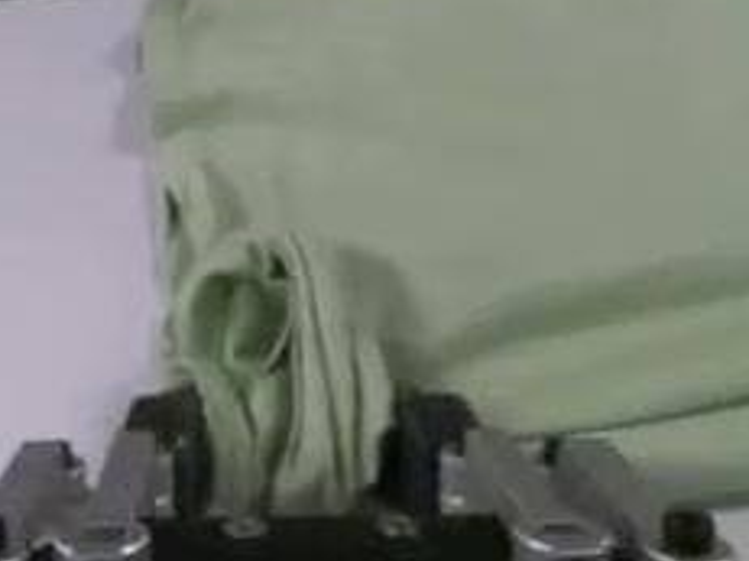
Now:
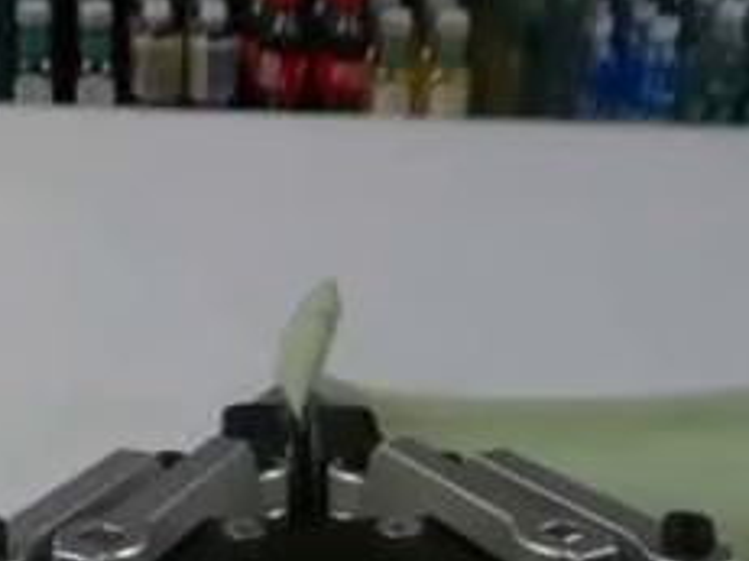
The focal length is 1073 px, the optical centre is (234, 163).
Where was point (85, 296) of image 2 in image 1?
out of view
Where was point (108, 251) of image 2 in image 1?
out of view
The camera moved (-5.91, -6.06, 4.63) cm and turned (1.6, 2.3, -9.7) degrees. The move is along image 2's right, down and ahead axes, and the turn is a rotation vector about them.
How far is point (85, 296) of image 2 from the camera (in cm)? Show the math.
Same point in image 1: out of view, so can't triangulate
Estimated depth ≈ 33.3 cm
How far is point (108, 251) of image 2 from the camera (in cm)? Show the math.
Same point in image 1: out of view, so can't triangulate
Estimated depth ≈ 35.7 cm
